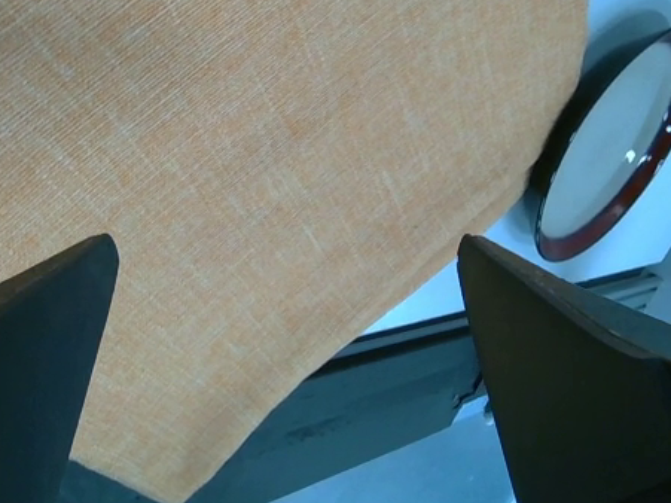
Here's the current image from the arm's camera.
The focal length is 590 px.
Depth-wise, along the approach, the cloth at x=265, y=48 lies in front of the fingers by 4 inches.
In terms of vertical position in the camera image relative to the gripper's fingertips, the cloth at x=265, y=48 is further up.
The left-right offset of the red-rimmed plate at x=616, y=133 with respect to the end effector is 10 inches to the right.
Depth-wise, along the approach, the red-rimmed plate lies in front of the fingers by 9 inches.
